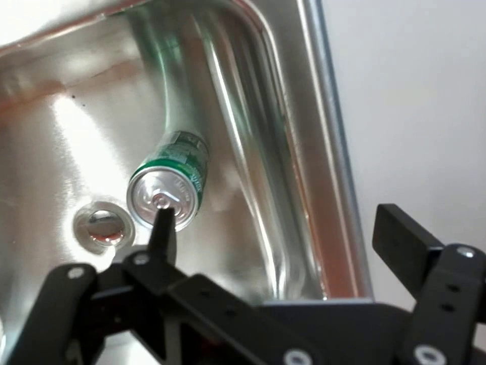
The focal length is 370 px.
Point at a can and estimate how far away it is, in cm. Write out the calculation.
Pixel: (184, 154)
Endpoints: (135, 171), (204, 188)
Size in pixels = sqrt((204 - 135)^2 + (188 - 171)^2) = 71 px
True size: about 5.1 cm
Depth = focal length * true size / size in pixels = 370 * 5.1 / 71 = 26.6 cm
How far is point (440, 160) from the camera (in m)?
0.237
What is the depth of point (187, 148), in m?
0.298
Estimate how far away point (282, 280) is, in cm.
36.4
